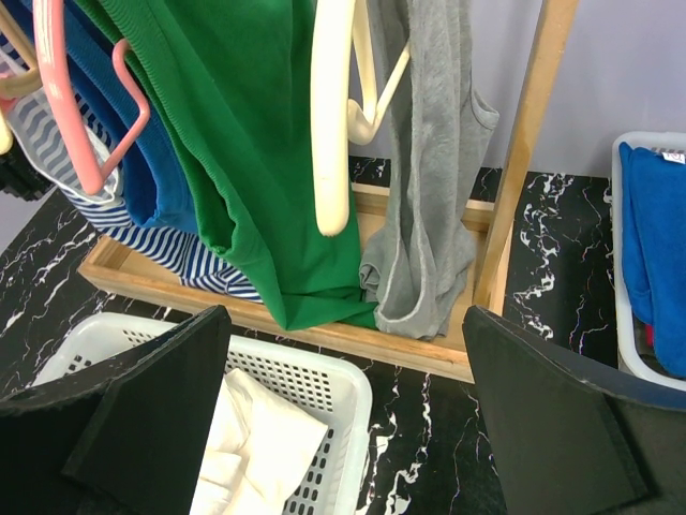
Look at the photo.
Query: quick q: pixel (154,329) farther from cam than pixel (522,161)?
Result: Yes.
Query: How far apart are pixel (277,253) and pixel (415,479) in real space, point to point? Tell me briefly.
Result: Just about 27.7 cm.
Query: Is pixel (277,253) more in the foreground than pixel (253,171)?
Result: No.
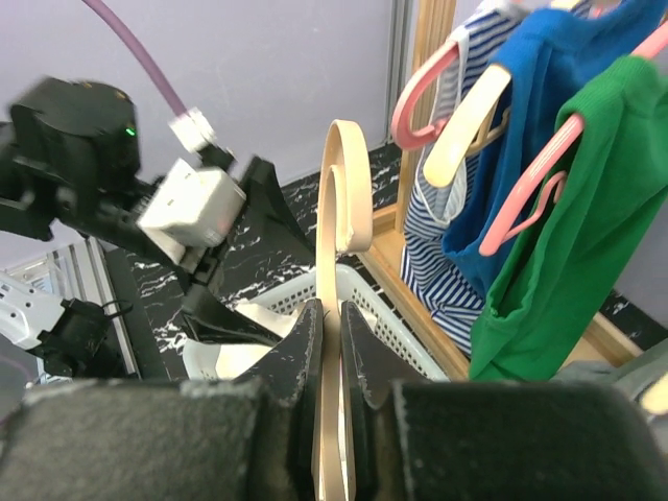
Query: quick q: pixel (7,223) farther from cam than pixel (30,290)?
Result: No.
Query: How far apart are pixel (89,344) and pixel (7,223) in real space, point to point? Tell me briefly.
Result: Just about 28.5 cm.
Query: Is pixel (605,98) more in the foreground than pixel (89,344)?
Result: Yes.
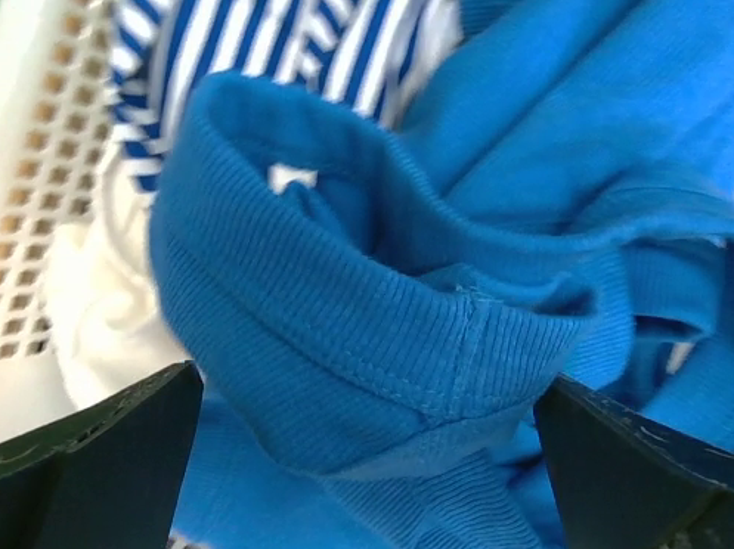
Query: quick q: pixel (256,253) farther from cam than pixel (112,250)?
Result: No.
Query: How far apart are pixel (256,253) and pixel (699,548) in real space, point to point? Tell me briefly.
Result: Just about 9.0 cm.
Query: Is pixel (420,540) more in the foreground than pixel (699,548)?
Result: No.
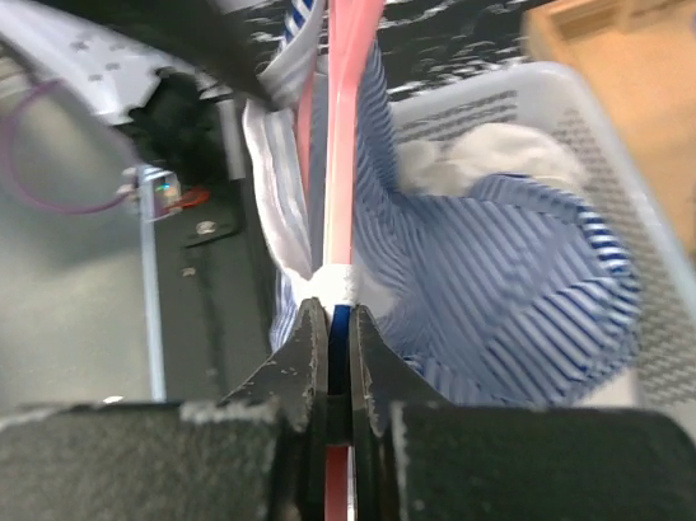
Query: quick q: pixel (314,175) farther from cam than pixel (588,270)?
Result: No.
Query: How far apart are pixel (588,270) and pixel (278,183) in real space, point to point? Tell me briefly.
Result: Just about 26.1 cm.
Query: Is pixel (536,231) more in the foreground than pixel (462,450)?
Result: No.
